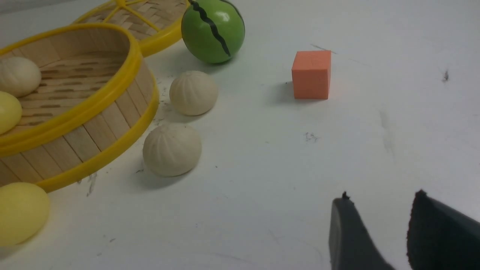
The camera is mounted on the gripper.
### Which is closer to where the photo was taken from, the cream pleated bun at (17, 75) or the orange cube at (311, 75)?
orange cube

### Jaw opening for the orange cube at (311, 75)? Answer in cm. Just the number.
3.6

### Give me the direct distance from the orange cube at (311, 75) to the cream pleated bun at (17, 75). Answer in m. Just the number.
0.328

